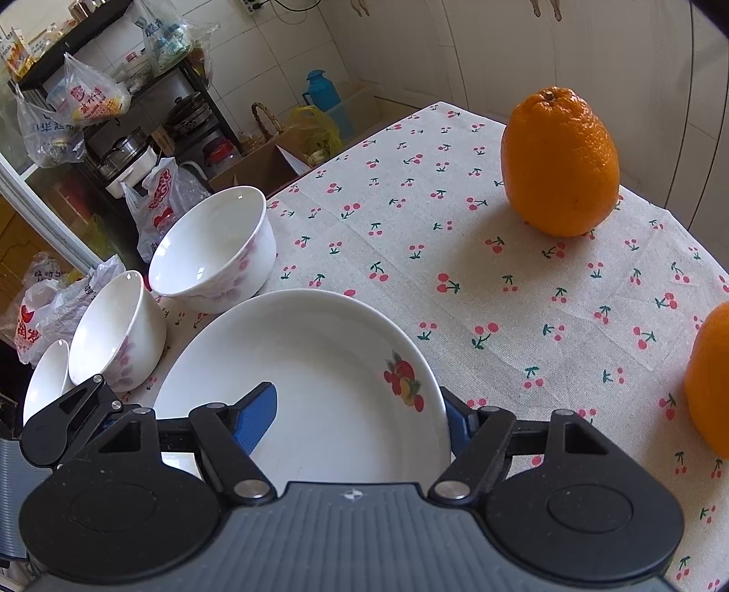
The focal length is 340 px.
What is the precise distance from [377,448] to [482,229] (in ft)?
0.527

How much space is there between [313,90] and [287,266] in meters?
1.454

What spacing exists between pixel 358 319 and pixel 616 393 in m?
0.141

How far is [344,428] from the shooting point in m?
0.147

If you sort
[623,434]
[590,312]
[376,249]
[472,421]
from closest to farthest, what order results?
[472,421] → [623,434] → [590,312] → [376,249]

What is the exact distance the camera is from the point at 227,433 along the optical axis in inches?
3.01

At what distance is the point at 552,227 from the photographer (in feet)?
0.585

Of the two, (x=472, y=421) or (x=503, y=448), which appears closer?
(x=503, y=448)

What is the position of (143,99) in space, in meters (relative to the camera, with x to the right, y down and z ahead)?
(-0.968, -0.984, 1.108)

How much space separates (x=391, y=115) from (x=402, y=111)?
10.5cm

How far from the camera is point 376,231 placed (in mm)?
248

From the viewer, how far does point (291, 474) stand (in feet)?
0.482

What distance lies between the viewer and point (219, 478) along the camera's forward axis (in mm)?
58

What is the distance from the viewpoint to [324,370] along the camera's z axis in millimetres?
163

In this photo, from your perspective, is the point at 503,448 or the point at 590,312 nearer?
the point at 503,448

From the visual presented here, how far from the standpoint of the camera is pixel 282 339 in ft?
0.571

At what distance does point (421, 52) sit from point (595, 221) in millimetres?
1205

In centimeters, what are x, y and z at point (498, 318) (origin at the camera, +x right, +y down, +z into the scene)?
(8.2, 0.3, 18.1)

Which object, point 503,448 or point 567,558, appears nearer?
point 567,558

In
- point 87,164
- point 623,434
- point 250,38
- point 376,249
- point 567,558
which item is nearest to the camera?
point 567,558

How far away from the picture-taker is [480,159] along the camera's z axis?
255mm

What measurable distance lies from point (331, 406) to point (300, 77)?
177.4 cm

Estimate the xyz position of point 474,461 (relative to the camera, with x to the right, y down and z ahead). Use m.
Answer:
(0.027, 0.033, 0.066)
